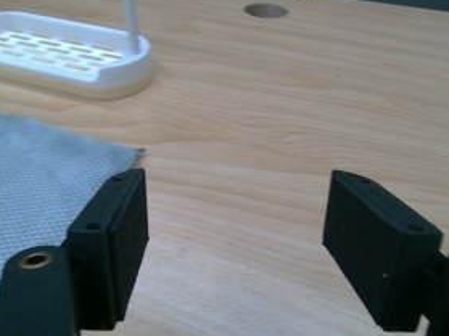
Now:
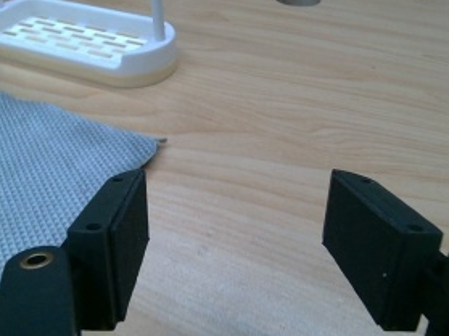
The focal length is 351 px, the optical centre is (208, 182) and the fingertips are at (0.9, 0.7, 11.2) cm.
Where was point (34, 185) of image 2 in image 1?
[17, 197]
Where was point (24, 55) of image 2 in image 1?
[1, 69]
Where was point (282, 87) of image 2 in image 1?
[253, 96]
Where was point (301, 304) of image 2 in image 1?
[275, 298]
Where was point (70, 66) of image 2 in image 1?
[47, 80]
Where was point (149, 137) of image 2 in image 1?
[128, 147]
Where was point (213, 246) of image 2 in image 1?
[192, 248]
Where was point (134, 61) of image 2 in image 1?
[111, 74]
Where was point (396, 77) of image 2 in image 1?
[358, 85]
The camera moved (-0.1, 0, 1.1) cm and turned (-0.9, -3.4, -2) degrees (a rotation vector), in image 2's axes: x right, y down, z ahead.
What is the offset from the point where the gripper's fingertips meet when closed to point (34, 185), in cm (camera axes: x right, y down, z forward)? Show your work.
Same point in image 1: (17, 197)
Lens distortion: small
With the camera's turn undone = (17, 197) rotated by (0.9, 3.4, 2) degrees = (43, 185)
Disparity in x = 43 - 34 = 9 px, too small to triangulate
Depth ≈ 17.9 cm
Right of the camera = (x - centre x) × depth / focal length = (34 - 208) × 17.9 / 351 = -8.9 cm
Down from the camera = (y - centre y) × depth / focal length = (185 - 182) × 17.9 / 351 = 0.2 cm
Offset = (right, down, depth) - fingertips = (-8.9, 0.2, 17.9) - (0.9, 0.7, 11.2) = (-9.8, -0.5, 6.7) cm
Between the fingers? no
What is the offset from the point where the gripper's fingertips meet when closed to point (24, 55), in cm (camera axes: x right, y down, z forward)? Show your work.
Same point in image 1: (1, 69)
Lens distortion: small
With the camera's turn undone = (1, 69) rotated by (0.9, 3.4, 2) degrees = (31, 60)
Disparity in x = 31 - 24 = 7 px, too small to triangulate
Depth ≈ 26.9 cm
Right of the camera ≈ -14.2 cm
Down from the camera ≈ -9.9 cm
Offset = (right, down, depth) - fingertips = (-14.2, -9.9, 26.9) - (0.9, 0.7, 11.2) = (-15.1, -10.6, 15.7) cm
Between the fingers? no
